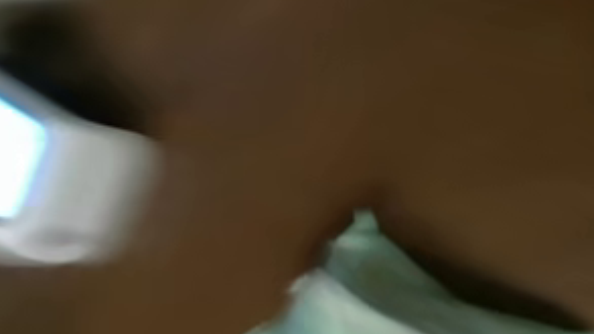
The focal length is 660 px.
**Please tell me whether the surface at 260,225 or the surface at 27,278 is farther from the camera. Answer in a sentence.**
From the camera's viewpoint, the farther of the surface at 260,225 and the surface at 27,278 is the surface at 27,278.

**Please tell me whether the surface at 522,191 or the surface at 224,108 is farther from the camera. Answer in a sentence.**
From the camera's viewpoint, the farther of the surface at 522,191 and the surface at 224,108 is the surface at 224,108.

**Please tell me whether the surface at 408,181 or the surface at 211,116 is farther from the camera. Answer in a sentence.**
From the camera's viewpoint, the farther of the surface at 408,181 and the surface at 211,116 is the surface at 211,116.

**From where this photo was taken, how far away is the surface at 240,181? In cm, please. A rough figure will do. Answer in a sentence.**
Measured from the camera, the surface at 240,181 is 34 centimetres away.

